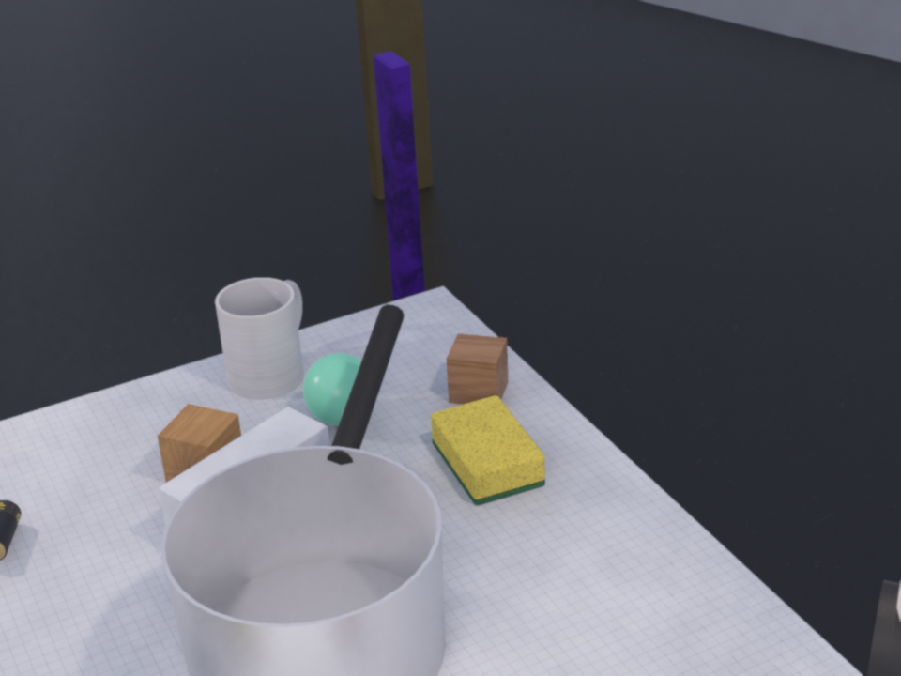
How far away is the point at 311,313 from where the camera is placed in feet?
9.884

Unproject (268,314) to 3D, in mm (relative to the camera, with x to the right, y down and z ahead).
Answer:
(-167, -21, 1357)

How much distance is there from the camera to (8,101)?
159.22 inches

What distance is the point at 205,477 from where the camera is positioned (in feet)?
3.982

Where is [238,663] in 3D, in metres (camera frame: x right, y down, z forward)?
(-0.143, 0.220, 1.000)

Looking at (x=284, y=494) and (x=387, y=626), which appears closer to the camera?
(x=387, y=626)

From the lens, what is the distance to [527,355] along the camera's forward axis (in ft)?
9.315

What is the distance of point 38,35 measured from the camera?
4480 millimetres

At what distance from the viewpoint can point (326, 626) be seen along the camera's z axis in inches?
38.37

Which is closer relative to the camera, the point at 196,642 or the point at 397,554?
the point at 196,642

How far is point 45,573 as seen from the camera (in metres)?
1.204

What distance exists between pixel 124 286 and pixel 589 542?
2118 mm

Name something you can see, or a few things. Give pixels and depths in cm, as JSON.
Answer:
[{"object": "pot", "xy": [313, 556], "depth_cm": 119.0}, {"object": "mug", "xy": [262, 339], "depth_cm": 136.7}]

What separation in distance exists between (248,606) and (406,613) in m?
0.192

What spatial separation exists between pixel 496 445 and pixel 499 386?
11.4 cm

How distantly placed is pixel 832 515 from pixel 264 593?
1.449 m

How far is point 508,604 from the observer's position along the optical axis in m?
1.146
